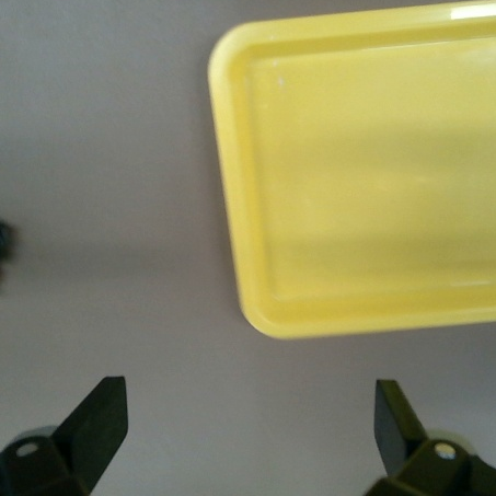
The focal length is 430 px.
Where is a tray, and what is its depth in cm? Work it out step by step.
Location: (412, 158)
Edge pixels: (416, 7), (448, 325)
Span in the image = √((448 - 416)² + (325 - 7)²) = 320 px
True span ≈ 26.9 cm
Distance from the camera = focal length × true span / span in the image = 430 × 26.9 / 320 = 36.1 cm
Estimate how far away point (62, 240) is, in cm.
38.9
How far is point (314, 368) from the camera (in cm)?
43.9
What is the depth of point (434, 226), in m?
0.384
